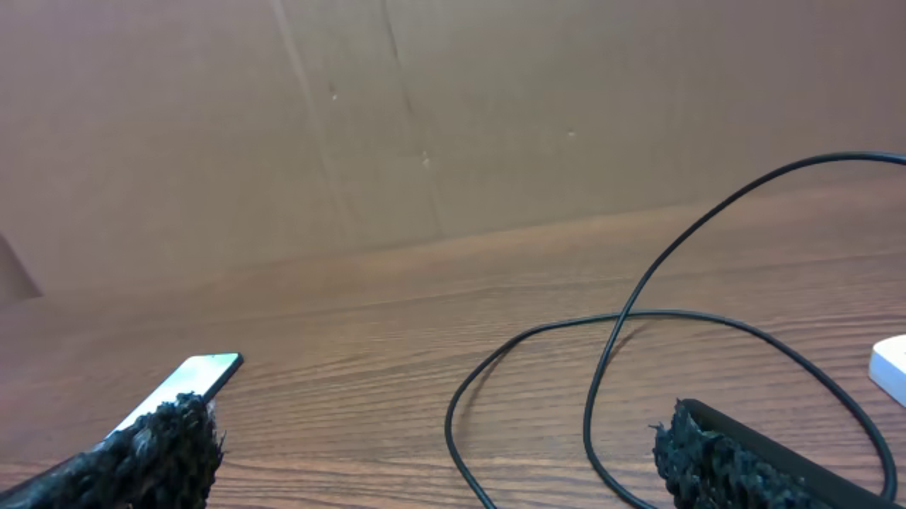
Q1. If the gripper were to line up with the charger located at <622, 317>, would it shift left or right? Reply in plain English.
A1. To center on the charger located at <622, 317>, the arm must translate right.

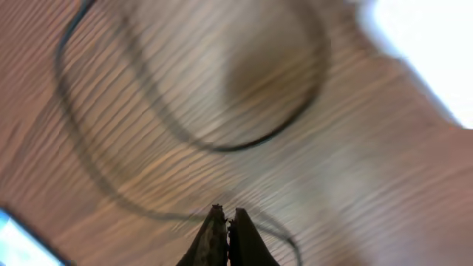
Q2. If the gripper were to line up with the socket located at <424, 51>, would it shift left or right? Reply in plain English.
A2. To center on the socket located at <424, 51>, the arm must translate right.

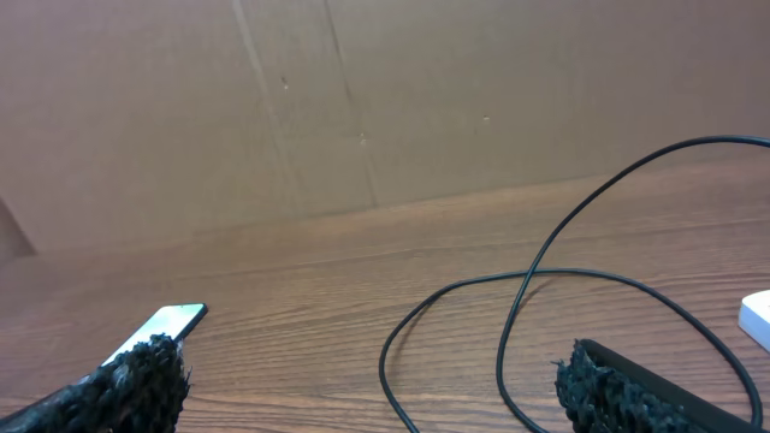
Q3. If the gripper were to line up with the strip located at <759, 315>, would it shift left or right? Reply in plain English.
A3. To center on the strip located at <759, 315>, the arm must translate right.

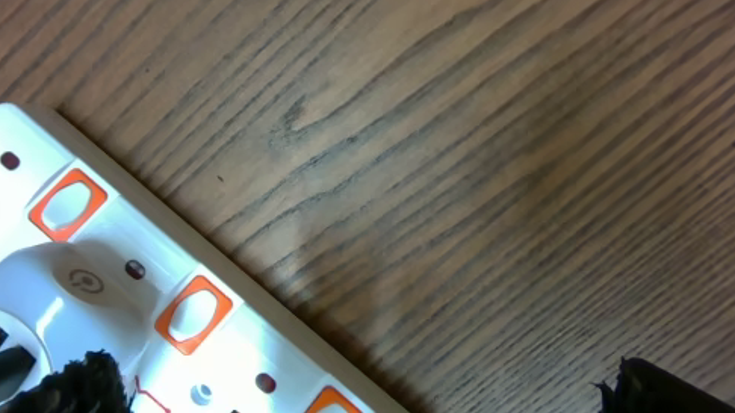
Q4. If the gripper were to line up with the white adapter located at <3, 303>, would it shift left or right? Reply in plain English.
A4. To center on the white adapter located at <3, 303>, the arm must translate left.

